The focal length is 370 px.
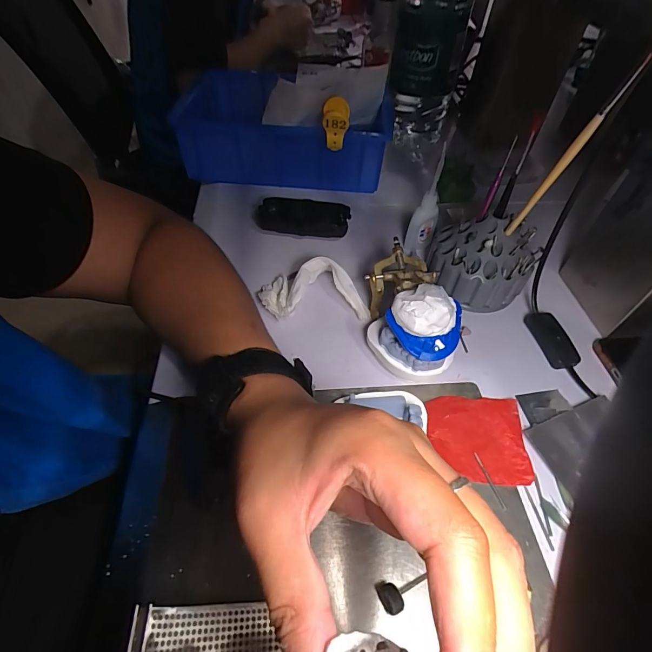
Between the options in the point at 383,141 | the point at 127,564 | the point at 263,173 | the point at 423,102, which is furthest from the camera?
the point at 423,102

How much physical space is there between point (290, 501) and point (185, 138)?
0.491 metres

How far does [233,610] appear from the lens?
0.213 metres

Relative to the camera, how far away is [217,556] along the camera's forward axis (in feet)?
0.810

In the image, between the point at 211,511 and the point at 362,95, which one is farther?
the point at 362,95

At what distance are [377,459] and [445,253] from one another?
0.369 metres

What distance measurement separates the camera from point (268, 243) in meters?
0.489

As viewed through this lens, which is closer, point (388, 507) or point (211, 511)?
point (388, 507)

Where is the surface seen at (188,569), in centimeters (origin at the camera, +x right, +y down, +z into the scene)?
(-9.0, 16.0, 24.3)

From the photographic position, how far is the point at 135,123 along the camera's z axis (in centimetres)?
96.2

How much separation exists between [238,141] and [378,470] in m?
0.474

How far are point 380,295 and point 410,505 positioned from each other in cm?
25.6

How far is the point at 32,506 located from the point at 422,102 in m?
0.675

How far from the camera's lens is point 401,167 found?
593 millimetres

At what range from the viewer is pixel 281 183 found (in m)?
0.529

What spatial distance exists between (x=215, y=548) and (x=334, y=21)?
4.554ft

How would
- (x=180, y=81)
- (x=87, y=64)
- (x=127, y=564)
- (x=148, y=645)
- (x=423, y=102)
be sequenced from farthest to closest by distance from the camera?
(x=87, y=64) → (x=180, y=81) → (x=423, y=102) → (x=127, y=564) → (x=148, y=645)

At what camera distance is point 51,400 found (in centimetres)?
26.4

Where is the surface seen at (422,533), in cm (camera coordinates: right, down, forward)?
(3.0, 6.5, 11.6)

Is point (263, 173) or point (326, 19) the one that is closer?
point (263, 173)

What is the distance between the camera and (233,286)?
30.2cm

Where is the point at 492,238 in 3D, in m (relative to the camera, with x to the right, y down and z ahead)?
(0.194, -0.102, 0.431)

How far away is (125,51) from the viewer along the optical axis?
1968mm
